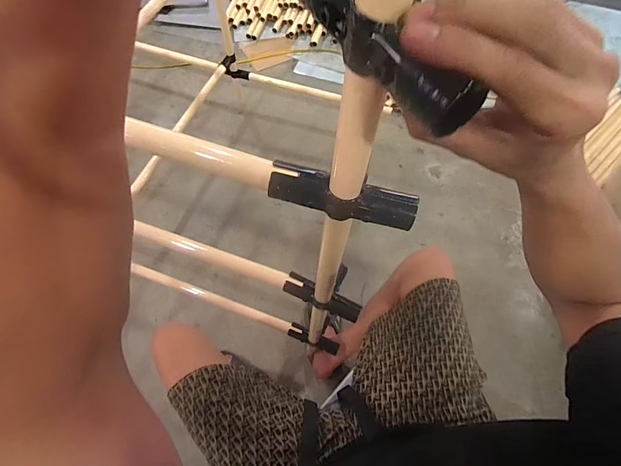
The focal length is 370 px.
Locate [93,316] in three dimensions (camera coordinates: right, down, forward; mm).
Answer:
(-92, 35, 155)

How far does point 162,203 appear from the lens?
128.5 centimetres

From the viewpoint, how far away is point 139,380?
1065 mm

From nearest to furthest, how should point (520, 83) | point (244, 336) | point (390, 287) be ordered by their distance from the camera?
point (520, 83)
point (390, 287)
point (244, 336)

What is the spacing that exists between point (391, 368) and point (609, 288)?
0.388 meters

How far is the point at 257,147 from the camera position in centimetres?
143.0

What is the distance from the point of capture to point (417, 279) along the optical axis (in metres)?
0.743

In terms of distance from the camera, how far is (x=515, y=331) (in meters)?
1.088

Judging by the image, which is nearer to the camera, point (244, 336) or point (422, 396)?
point (422, 396)

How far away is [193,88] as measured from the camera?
1.575 meters

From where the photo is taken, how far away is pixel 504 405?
103.8 centimetres

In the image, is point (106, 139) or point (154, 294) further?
point (154, 294)

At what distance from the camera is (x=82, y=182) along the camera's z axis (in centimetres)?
10.9

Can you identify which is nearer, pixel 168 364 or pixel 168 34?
pixel 168 364

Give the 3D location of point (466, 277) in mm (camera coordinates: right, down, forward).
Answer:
(510, 146, 1200)

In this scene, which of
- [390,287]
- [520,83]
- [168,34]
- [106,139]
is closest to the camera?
[106,139]

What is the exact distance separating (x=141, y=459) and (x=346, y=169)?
22.1 centimetres

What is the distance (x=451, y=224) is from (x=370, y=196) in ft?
3.271

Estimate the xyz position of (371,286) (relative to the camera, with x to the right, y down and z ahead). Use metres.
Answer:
(0.193, 0.168, 1.160)

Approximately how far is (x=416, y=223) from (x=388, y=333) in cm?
63.8

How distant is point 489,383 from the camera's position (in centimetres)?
107.6

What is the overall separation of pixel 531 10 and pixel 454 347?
0.585 m

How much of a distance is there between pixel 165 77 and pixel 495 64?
173.4cm
